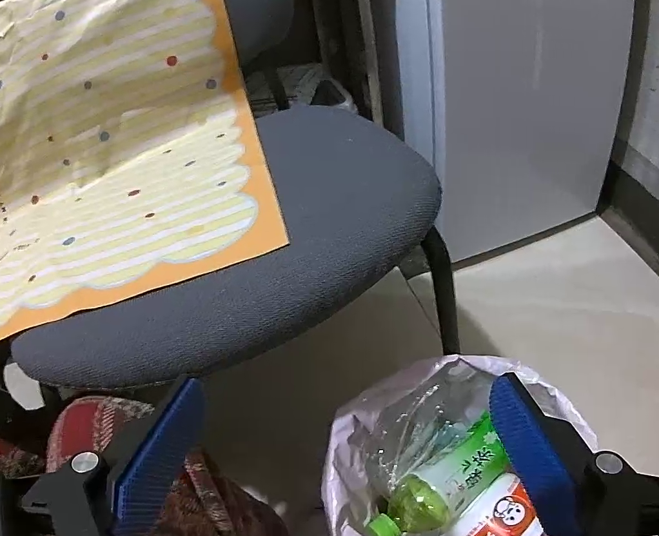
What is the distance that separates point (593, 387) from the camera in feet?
1.986

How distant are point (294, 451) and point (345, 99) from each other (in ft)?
2.207

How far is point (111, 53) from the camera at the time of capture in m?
0.420

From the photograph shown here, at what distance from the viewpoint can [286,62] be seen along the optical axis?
0.963 metres

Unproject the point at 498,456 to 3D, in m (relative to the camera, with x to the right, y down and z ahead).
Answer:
(0.167, 0.189, 0.339)

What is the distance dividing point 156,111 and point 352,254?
0.403 metres

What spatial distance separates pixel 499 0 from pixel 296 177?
0.455m

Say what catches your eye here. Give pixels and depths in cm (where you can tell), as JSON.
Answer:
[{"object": "grey chair", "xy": [341, 195], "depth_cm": 32.0}, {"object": "bin bag", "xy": [567, 411]}, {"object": "green bottle", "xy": [431, 486], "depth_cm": 31.8}]

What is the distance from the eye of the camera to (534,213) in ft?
2.720

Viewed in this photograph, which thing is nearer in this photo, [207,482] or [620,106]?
[207,482]

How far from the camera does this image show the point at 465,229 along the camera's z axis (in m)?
0.795

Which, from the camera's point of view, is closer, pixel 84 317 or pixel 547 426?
pixel 547 426

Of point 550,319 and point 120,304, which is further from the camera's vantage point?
point 550,319

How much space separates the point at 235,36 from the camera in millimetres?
467

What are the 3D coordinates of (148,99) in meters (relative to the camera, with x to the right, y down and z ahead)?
(-0.255, -0.236, 0.480)

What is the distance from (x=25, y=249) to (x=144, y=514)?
44.5 centimetres

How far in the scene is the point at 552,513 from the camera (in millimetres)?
64

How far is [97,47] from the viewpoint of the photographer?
0.408 m
